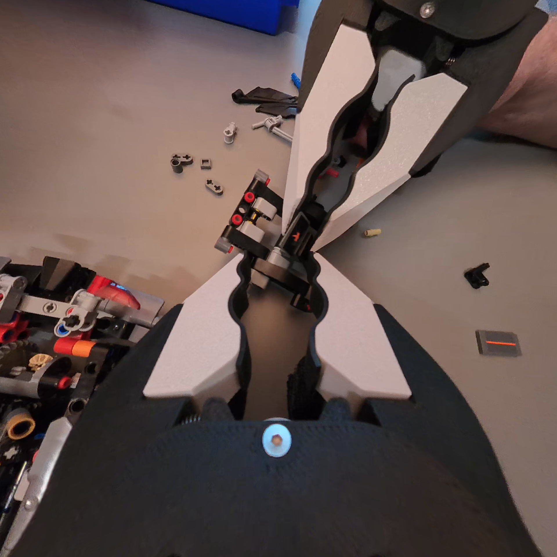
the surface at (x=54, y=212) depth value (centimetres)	15.7
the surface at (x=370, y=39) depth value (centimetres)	11.5
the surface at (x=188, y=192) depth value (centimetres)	17.5
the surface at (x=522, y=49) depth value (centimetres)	9.8
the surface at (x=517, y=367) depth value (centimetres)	17.1
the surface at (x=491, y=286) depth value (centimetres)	18.8
